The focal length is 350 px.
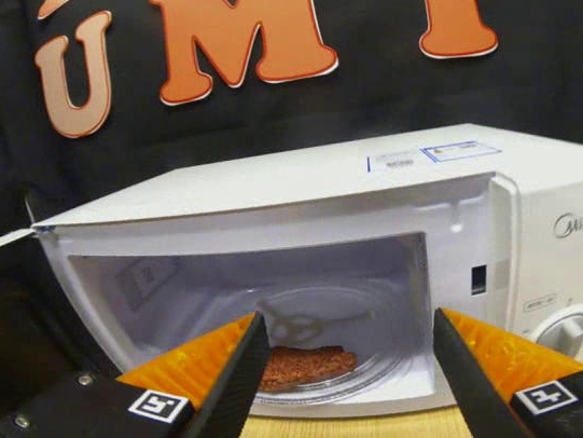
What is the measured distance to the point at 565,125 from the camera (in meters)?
0.47

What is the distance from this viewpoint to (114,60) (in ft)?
1.88

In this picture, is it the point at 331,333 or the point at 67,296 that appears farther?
the point at 331,333

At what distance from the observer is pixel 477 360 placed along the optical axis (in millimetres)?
101

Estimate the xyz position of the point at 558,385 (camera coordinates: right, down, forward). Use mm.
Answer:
(72, 60, 66)

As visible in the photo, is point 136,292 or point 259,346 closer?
point 259,346

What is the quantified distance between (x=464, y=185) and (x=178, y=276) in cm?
35.9

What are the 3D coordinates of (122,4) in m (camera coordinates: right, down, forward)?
(-0.384, -0.476, 0.526)

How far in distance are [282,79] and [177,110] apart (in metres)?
0.21

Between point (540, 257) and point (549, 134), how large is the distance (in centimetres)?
53.1

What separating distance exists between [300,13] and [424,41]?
223 millimetres

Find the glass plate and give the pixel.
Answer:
(341, 384)

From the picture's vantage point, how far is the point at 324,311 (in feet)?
1.29

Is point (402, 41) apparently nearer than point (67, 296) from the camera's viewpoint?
No

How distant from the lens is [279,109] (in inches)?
21.73

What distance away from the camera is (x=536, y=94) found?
18.13 inches

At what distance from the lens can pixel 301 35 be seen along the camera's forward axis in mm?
502

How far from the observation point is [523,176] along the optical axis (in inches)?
4.84
